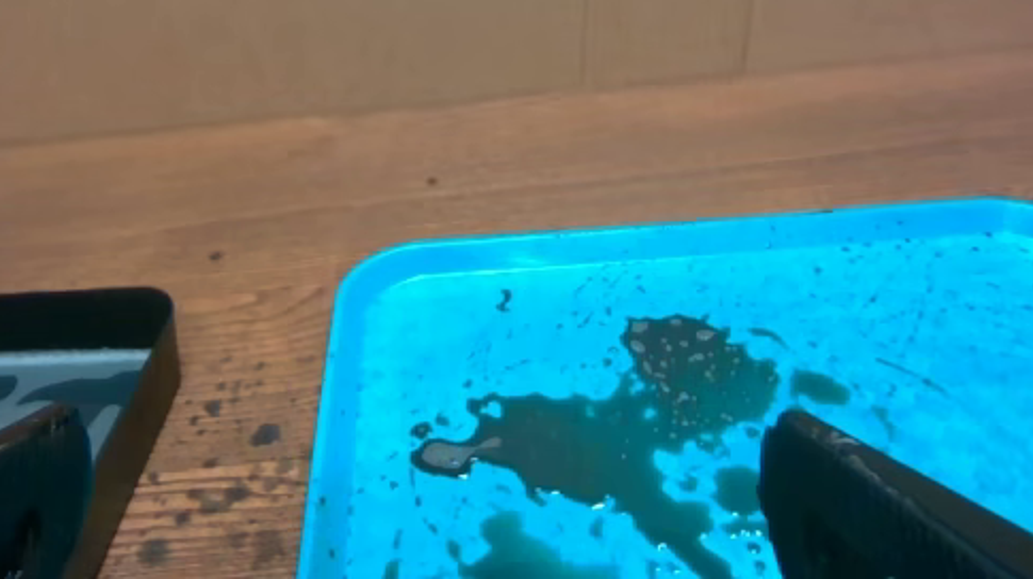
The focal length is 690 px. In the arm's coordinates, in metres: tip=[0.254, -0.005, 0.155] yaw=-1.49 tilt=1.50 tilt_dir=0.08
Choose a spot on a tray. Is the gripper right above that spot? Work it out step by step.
Tray: at (904, 316)
Going straight down, the gripper lands: below the picture
Error right in the picture ≈ 0.226 m
Error up in the picture ≈ 0.195 m
Picture right, in the arm's axes = (cos(yaw), sin(yaw)) = (cos(-1.49), sin(-1.49)) = (0.081, -0.997)
Picture up, in the arm's axes = (-sin(yaw), cos(yaw)) = (0.997, 0.081)
Move = error right * picture right + error up * picture up = 0.226 * (0.081, -0.997) + 0.195 * (0.997, 0.081) = (0.213, -0.210) m
Target = tip + move = (0.254, -0.005) + (0.213, -0.210) = (0.467, -0.215) m
Distance to move = sqrt(0.213^2 + (-0.210)^2) = 0.299 m
Lined up (within 0.02 m)? 0.299 >= 0.02, so no
